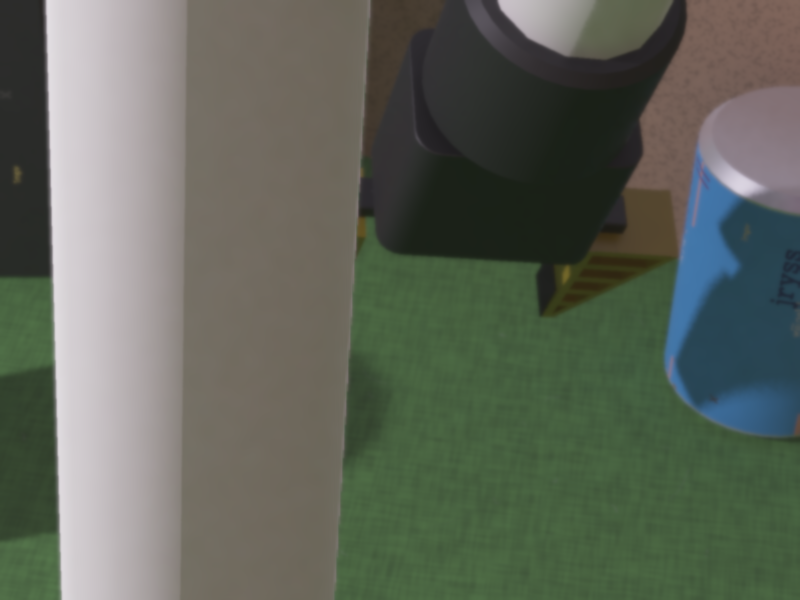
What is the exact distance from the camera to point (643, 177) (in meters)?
0.823

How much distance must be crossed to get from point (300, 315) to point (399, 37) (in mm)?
532

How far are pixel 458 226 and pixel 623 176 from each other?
0.052 meters

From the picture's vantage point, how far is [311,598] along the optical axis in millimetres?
353

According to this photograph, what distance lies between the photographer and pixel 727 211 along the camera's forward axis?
2.313 ft

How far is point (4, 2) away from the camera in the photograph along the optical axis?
2.407 ft

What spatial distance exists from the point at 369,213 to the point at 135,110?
1.124 feet

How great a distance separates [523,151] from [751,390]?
0.697 feet

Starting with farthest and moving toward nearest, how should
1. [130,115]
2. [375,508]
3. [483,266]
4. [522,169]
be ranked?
[483,266] → [375,508] → [522,169] → [130,115]

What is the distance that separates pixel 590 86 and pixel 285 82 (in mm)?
253

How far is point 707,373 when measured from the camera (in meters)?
0.750

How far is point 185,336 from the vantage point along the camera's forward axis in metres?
0.312

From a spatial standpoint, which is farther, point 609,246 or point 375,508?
point 375,508

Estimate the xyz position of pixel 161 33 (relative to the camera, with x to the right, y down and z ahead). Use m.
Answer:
(-0.033, -0.037, 0.288)

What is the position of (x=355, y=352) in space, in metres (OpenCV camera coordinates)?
(-0.017, 0.020, 0.789)

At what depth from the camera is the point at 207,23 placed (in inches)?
11.29

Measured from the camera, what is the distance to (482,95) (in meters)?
0.555

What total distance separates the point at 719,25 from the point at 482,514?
0.201 meters

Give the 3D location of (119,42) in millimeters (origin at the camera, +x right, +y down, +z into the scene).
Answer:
(-39, -36, 291)

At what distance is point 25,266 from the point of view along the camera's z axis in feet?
2.662

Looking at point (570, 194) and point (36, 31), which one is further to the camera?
point (36, 31)

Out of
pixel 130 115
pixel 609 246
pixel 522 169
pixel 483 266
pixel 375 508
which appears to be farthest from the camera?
pixel 483 266
